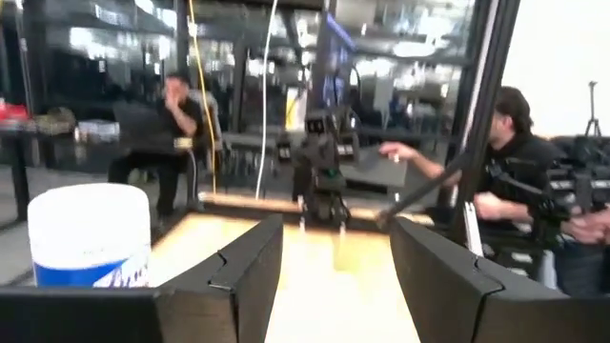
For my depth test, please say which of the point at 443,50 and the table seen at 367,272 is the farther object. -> point at 443,50
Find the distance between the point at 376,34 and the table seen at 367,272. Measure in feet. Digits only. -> 11.2
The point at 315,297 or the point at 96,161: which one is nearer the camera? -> point at 315,297
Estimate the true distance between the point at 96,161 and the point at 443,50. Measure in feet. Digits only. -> 13.5
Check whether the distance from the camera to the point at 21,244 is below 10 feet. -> yep
